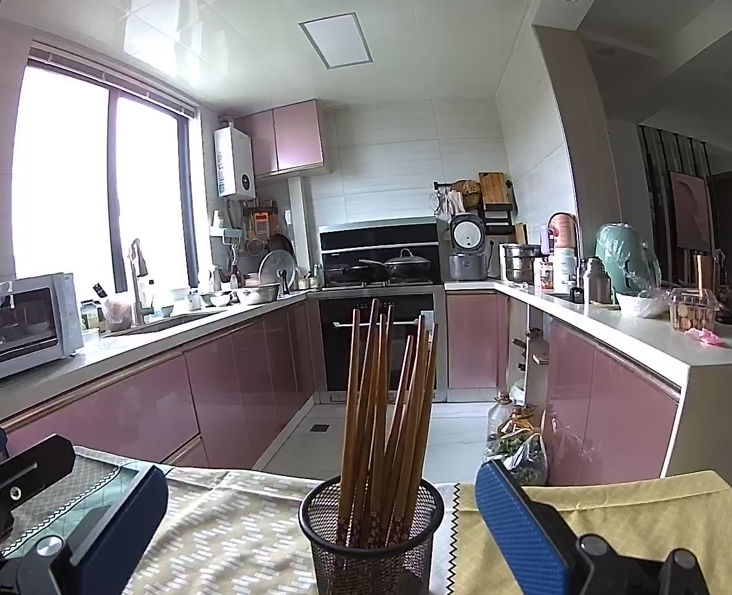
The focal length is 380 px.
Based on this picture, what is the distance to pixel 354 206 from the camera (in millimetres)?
2998

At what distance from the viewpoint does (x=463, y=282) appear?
2459 millimetres

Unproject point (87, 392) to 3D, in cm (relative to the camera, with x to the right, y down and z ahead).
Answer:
(-67.4, 20.6, 71.4)

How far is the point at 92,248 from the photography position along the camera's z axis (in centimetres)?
149.6

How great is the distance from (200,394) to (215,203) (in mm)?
1662

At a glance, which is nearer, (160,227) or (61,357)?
(61,357)

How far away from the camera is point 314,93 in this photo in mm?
2583

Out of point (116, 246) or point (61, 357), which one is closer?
point (61, 357)

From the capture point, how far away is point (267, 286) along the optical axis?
194.3 cm

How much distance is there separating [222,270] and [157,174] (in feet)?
2.64

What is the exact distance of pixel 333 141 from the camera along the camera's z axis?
2.97 metres

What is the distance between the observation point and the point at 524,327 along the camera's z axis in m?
1.76

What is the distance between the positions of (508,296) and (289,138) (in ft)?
6.42

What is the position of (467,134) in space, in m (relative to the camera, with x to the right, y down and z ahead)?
(0.845, -1.345, 2.809)

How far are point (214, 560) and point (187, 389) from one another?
1027 mm

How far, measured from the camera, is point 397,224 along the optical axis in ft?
9.23

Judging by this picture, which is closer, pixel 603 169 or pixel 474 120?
pixel 603 169
